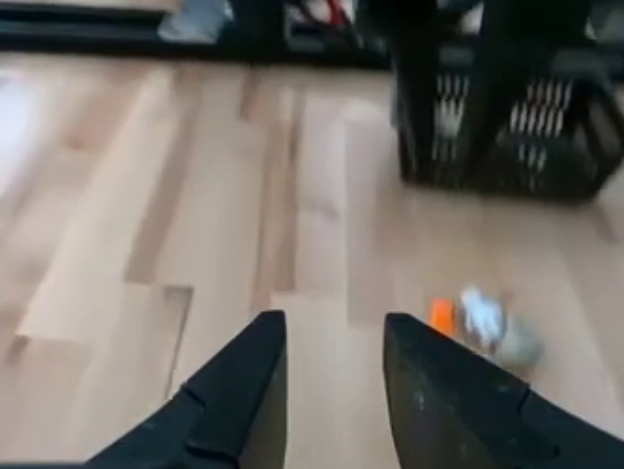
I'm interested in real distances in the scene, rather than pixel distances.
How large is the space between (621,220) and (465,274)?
0.428ft

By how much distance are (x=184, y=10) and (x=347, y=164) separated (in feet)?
0.864

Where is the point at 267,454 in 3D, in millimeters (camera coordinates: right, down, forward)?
(-6, 26, 73)

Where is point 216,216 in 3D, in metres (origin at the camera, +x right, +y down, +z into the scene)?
(-0.063, -0.012, 0.392)

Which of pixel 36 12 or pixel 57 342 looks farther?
pixel 36 12

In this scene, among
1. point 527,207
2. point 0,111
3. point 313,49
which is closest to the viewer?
point 527,207

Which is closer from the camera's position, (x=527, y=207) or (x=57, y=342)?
(x=57, y=342)

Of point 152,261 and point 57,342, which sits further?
point 152,261

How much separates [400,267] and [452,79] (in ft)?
0.604

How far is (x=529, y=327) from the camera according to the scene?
0.320 metres

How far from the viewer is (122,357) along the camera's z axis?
304 mm

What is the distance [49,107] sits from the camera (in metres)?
0.478

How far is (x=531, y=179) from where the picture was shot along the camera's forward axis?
1.340 feet

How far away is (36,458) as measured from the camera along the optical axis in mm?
260

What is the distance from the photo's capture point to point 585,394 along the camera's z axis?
12.14 inches

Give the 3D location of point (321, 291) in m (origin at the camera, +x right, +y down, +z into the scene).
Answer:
(0.005, 0.033, 0.349)

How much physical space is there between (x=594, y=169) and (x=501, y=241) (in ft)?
0.246

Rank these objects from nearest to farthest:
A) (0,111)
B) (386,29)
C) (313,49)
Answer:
(386,29) < (0,111) < (313,49)

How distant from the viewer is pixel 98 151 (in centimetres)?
43.8

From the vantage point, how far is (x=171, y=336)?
0.317 metres

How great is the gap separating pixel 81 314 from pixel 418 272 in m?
0.194

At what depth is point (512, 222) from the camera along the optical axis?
1.334 ft

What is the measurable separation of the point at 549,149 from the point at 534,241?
0.059 meters
